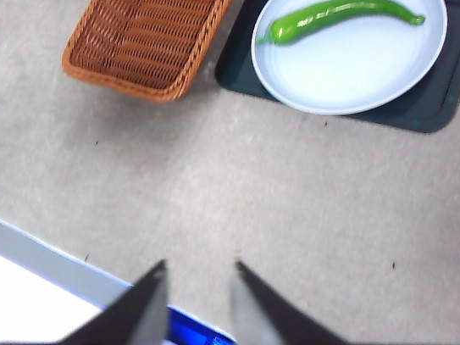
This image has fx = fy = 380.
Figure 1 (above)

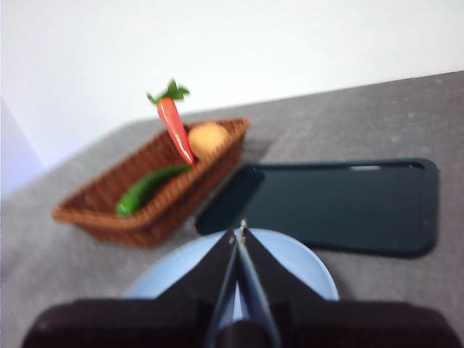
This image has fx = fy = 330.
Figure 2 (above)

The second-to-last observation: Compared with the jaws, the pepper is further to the right in the image.
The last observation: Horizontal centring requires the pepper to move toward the right.
